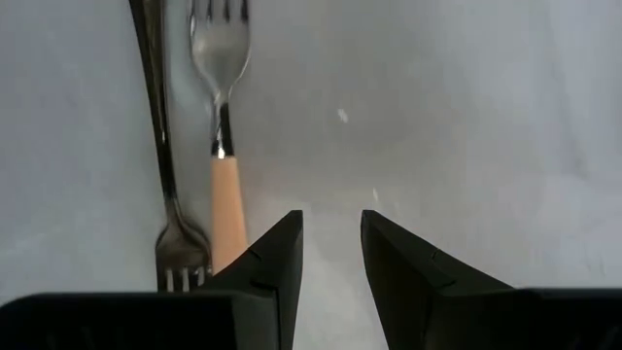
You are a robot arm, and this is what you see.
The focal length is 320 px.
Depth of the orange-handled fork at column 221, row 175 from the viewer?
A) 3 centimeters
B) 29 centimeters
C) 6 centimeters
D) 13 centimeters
D)
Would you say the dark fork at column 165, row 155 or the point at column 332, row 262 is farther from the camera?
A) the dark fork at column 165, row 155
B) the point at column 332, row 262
B)
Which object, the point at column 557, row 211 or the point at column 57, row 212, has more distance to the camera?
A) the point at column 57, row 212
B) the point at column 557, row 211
B)
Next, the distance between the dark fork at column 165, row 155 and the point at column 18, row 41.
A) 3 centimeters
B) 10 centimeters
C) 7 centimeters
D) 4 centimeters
C)
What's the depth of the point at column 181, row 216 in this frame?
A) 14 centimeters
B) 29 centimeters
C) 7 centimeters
A)
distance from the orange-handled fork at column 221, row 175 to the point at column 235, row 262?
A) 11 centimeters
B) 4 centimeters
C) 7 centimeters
C)
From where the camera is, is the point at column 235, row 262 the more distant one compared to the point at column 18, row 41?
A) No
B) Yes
A)
